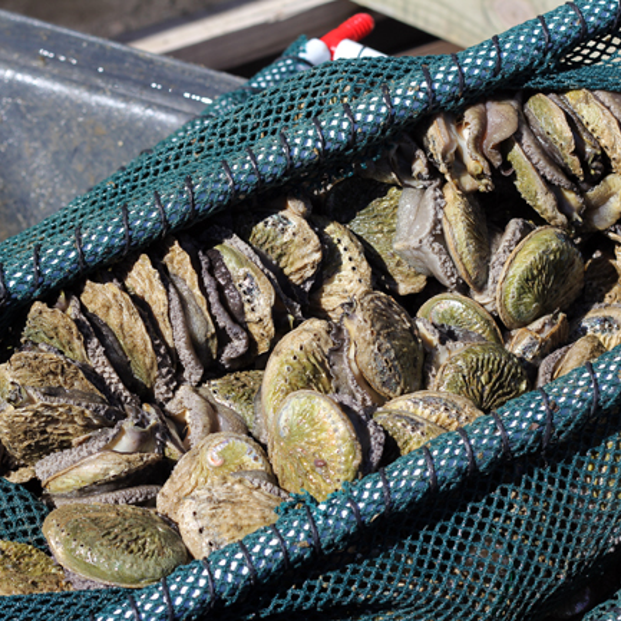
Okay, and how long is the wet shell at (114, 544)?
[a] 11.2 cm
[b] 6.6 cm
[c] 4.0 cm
[a]
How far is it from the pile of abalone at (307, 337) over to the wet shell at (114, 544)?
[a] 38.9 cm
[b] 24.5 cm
[b]
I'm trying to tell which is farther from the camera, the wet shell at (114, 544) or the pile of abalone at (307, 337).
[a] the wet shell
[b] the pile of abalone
[b]
